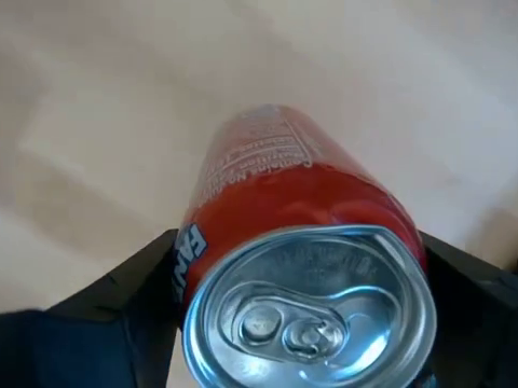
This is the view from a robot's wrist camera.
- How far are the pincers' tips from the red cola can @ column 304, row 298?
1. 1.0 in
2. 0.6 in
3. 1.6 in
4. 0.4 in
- 3
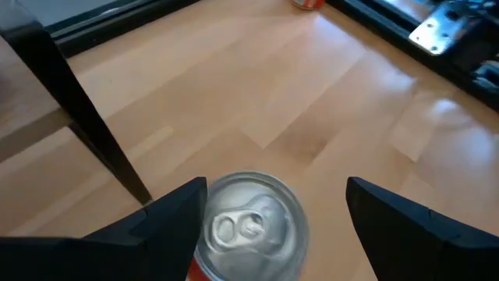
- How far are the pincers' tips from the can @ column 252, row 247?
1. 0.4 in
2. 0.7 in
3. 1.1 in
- 3
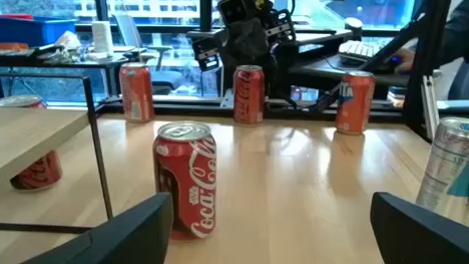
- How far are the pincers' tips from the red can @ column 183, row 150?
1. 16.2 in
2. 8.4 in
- 2
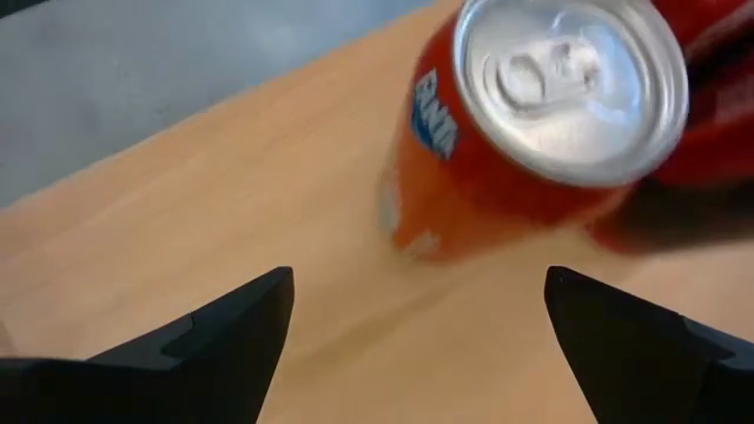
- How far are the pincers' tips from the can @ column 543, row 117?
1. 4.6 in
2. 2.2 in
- 2
